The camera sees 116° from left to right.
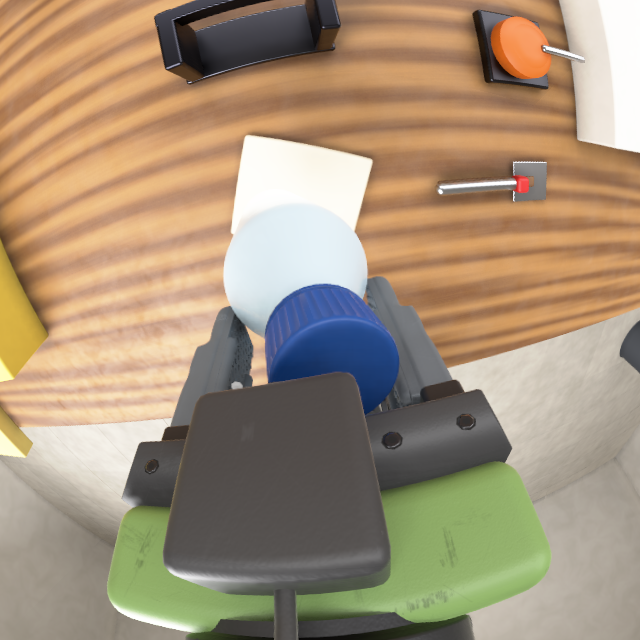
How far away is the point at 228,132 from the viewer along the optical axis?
32.6cm

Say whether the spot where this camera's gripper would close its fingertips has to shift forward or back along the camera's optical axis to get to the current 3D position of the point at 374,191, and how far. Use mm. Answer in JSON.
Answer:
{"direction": "forward", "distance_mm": 224}

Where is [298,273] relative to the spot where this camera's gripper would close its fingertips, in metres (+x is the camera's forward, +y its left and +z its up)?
(-0.062, 0.000, 0.012)

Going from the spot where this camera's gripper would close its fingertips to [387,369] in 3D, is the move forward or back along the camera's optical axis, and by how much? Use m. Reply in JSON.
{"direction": "back", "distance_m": 0.084}

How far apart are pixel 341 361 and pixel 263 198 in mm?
156

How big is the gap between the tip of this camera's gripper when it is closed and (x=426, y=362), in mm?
76

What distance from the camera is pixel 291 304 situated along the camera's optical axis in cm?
7.9

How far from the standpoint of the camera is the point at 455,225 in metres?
0.413

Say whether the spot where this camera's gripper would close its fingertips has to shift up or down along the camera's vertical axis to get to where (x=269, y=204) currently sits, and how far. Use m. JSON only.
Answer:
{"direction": "up", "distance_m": 0.052}

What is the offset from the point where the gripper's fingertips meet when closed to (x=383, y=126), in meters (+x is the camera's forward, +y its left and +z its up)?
(0.178, -0.086, 0.237)

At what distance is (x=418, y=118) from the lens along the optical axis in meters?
0.331

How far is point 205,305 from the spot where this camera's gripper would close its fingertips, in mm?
337

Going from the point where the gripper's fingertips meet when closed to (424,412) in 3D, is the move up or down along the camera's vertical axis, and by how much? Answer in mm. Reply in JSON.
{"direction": "down", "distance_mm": 24}

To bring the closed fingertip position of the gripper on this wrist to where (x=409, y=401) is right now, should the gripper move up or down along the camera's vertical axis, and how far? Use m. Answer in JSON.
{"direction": "down", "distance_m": 0.027}

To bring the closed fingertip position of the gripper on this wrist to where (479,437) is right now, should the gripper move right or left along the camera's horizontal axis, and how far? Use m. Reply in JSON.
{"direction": "right", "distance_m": 0.042}

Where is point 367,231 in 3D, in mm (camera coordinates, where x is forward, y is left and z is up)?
(411, -64, 119)

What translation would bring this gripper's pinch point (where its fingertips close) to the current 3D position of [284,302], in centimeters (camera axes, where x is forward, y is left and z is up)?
(-7.5, 0.2, 0.2)

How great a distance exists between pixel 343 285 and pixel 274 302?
2.2cm

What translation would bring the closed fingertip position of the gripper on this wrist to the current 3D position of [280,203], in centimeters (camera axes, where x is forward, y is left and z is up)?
(-2.7, 1.0, 4.8)

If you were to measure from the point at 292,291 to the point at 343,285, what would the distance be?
0.017 metres
